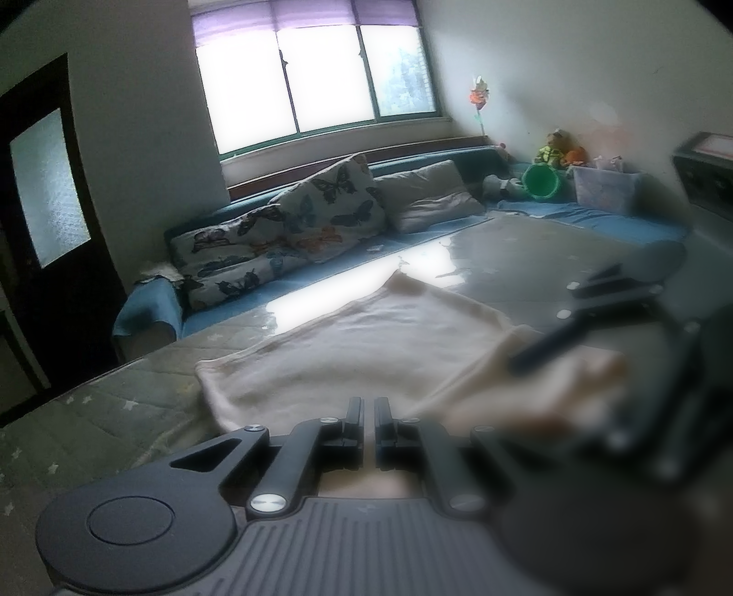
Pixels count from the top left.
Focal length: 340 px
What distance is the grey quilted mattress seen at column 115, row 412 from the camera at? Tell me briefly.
Close to 0.32 meters.

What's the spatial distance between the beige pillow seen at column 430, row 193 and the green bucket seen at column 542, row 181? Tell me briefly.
About 0.75 meters.

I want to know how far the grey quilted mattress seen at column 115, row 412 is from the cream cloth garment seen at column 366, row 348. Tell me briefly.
Roughly 0.31 meters in a straight line.

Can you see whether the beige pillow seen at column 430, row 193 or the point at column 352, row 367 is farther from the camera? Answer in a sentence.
The beige pillow seen at column 430, row 193 lies farther out.

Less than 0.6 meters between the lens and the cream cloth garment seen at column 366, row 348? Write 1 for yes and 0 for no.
1

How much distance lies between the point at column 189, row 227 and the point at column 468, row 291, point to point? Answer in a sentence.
They're about 1.68 meters apart.

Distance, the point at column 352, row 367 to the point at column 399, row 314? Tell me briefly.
About 0.09 meters.

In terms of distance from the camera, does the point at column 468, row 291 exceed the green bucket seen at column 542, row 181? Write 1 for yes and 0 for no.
0

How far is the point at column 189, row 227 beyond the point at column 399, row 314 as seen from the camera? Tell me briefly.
Looks like 1.23 meters.

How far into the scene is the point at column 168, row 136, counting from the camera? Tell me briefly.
Looks like 1.42 meters.

